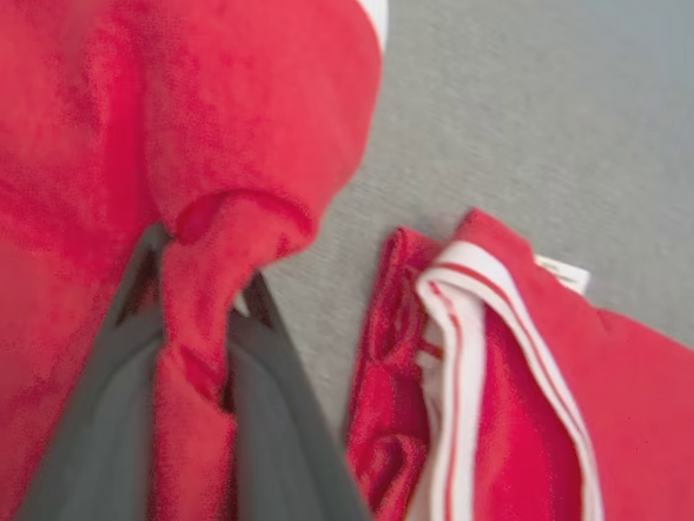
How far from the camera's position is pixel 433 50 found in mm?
260

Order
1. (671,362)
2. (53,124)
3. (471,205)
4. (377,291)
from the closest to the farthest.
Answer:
1. (53,124)
2. (377,291)
3. (471,205)
4. (671,362)

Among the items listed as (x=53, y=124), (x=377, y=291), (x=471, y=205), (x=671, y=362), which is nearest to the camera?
(x=53, y=124)

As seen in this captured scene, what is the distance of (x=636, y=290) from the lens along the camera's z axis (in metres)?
0.297

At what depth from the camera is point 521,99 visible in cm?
28.5

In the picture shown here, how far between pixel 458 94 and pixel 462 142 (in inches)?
0.87

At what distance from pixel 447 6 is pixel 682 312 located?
0.178m

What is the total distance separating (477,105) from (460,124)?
0.63 inches

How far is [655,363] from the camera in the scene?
0.932 ft

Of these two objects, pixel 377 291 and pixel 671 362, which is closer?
pixel 377 291

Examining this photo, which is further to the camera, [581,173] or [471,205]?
[581,173]

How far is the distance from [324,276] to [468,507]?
8.9 centimetres

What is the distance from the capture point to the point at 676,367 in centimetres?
29.0

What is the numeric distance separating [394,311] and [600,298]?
10.7 centimetres

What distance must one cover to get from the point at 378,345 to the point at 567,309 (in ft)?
0.283

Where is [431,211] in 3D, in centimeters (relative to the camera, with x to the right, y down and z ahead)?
(3.2, -2.0, 24.0)

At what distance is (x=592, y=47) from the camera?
33.2 cm

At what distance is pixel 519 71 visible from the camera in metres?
0.289

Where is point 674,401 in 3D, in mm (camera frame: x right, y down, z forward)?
(130, 56, 278)

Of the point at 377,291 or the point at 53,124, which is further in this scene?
the point at 377,291

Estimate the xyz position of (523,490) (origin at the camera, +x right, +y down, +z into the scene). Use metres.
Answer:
(0.059, 0.079, 0.227)

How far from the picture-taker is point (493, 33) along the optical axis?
0.288 metres

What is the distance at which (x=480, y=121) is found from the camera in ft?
0.870
